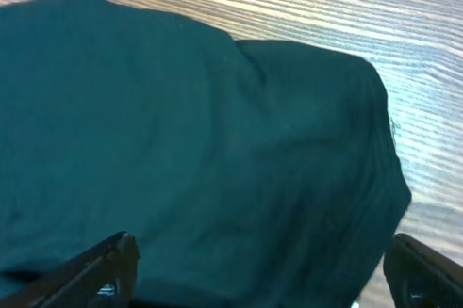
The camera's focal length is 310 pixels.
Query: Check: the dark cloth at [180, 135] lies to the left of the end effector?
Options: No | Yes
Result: Yes
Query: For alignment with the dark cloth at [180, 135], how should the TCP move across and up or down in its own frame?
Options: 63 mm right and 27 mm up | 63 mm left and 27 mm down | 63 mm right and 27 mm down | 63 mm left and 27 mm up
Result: 63 mm left and 27 mm down
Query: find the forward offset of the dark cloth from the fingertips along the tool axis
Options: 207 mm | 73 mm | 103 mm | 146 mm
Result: 146 mm
